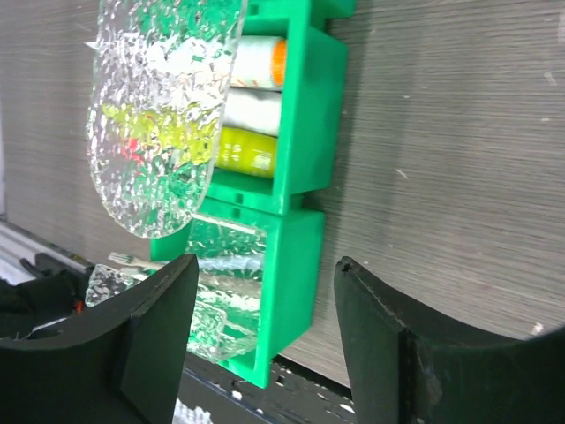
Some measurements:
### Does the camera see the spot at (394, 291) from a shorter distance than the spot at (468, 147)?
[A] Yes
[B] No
[A] Yes

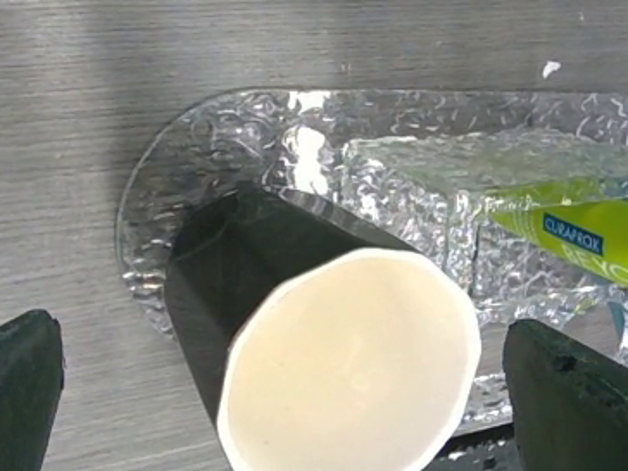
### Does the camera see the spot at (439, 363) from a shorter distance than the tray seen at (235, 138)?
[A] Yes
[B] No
[A] Yes

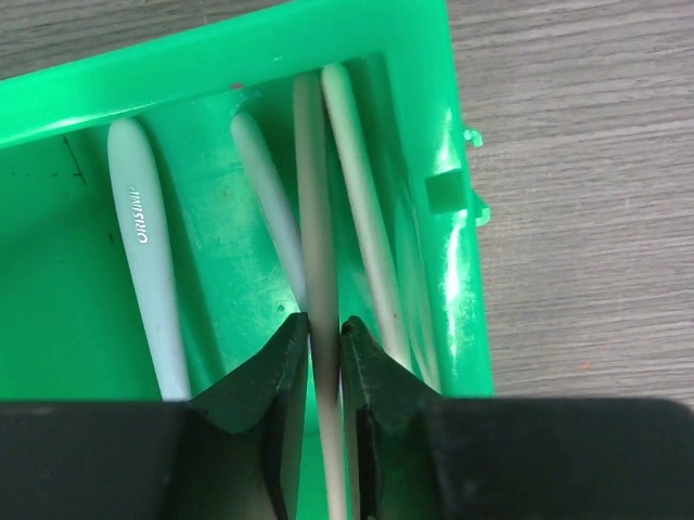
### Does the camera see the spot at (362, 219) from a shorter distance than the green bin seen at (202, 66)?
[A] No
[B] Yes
[A] No

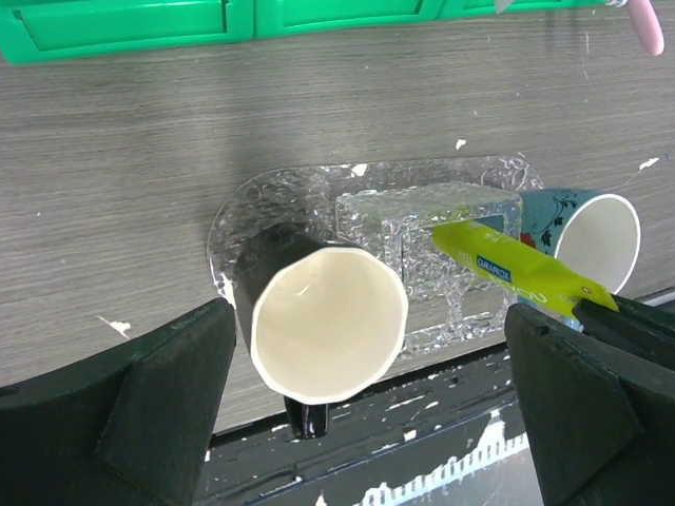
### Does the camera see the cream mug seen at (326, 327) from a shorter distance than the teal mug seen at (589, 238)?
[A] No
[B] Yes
[B] Yes

